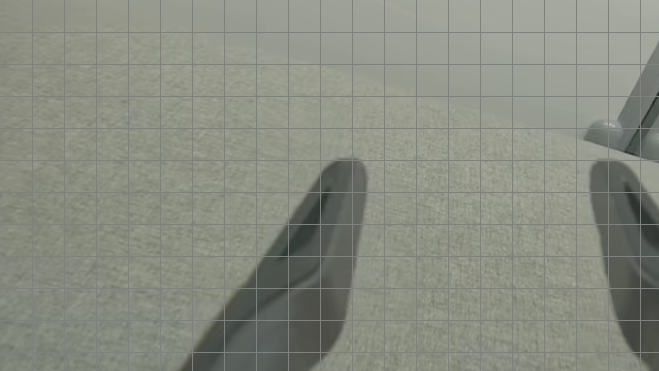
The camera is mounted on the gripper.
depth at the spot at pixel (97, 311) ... 23 centimeters
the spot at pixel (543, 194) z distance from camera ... 30 centimeters
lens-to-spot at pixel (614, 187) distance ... 9 centimeters
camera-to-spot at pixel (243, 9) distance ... 70 centimeters
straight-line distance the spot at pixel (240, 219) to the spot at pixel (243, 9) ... 48 centimeters
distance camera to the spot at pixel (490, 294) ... 25 centimeters
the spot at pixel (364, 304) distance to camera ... 24 centimeters
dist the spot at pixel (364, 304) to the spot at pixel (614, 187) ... 16 centimeters
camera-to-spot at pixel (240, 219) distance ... 26 centimeters
